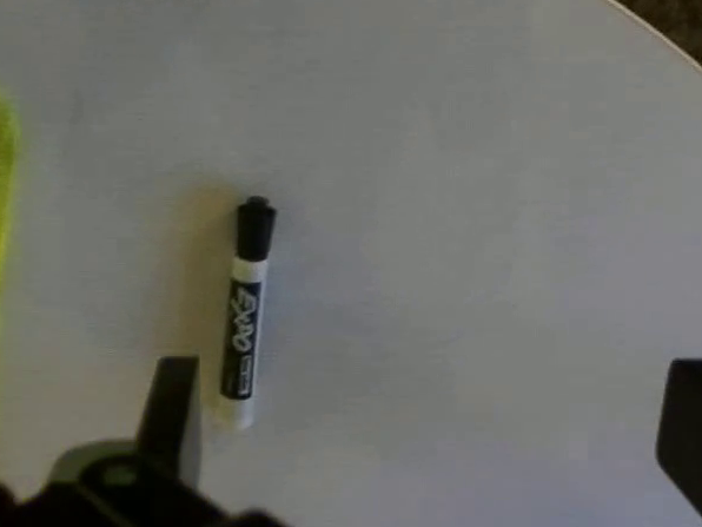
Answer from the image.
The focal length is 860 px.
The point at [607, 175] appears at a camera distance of 0.454 m.
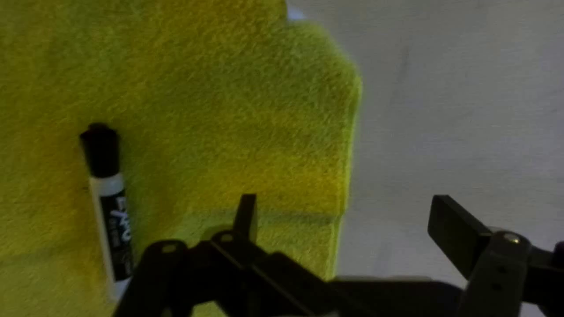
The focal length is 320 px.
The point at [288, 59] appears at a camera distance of 0.161 m.
